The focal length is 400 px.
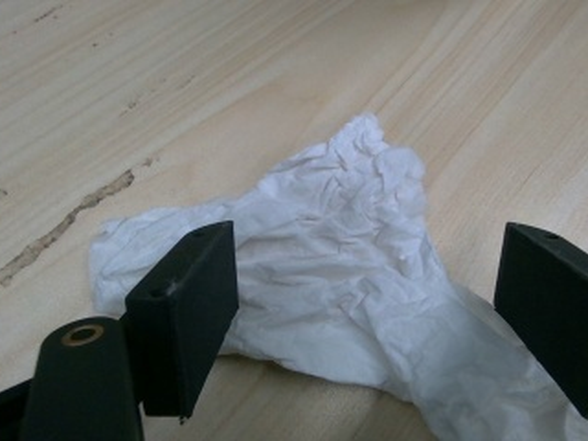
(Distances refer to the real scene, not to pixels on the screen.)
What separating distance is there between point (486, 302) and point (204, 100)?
0.115m

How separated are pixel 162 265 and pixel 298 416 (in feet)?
0.186

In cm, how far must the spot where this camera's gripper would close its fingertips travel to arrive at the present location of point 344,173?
2.6

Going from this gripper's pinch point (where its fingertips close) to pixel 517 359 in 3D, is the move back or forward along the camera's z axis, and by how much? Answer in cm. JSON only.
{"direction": "back", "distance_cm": 3.0}

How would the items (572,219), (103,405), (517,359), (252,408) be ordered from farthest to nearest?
(572,219) → (252,408) → (517,359) → (103,405)

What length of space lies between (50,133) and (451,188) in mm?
136

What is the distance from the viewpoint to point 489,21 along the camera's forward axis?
16.6cm

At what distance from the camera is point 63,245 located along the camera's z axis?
0.124 meters

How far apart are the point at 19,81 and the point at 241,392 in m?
0.134

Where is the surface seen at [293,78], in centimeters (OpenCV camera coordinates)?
(0.0, -5.4, 15.1)

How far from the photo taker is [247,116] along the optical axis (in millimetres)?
144

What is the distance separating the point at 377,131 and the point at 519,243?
6.5 centimetres

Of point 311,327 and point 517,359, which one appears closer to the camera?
point 517,359

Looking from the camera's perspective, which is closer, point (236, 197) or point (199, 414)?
point (199, 414)

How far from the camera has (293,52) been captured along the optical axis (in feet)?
0.514

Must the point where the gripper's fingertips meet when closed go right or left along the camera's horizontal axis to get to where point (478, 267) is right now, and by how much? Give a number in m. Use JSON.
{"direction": "right", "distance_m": 0.037}

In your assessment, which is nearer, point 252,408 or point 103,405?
point 103,405

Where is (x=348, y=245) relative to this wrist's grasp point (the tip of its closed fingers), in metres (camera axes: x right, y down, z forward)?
(-0.004, 0.000, 0.005)

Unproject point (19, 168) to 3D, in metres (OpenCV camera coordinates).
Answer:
(-0.087, -0.017, 0.136)

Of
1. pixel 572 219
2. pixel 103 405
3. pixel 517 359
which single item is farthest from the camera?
pixel 572 219

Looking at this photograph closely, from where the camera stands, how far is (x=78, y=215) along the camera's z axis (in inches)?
5.05

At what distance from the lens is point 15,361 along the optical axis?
111 mm

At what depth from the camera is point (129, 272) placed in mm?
110

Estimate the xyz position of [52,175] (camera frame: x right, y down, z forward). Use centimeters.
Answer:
(-7.6, -1.4, 13.4)

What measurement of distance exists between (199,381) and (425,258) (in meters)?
0.069

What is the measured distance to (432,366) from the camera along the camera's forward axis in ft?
0.324

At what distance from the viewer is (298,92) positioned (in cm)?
14.8
